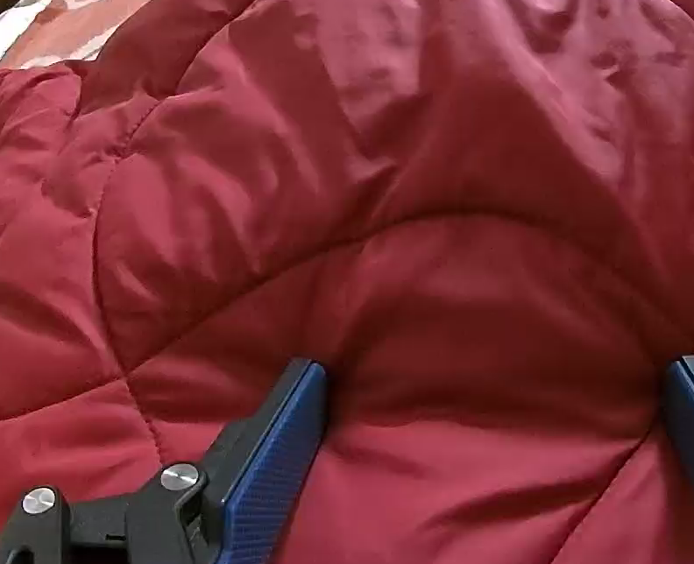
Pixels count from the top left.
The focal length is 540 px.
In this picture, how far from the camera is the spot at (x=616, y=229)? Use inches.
Roughly 4 inches.

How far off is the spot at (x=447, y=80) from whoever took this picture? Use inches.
I'd say 5 inches.

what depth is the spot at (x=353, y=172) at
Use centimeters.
The depth is 13 centimeters.

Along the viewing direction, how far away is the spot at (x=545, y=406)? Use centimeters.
10 centimeters, roughly.

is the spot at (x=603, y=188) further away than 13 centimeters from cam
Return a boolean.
false

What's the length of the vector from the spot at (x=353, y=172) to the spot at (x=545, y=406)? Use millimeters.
That's roughly 68 millimeters.

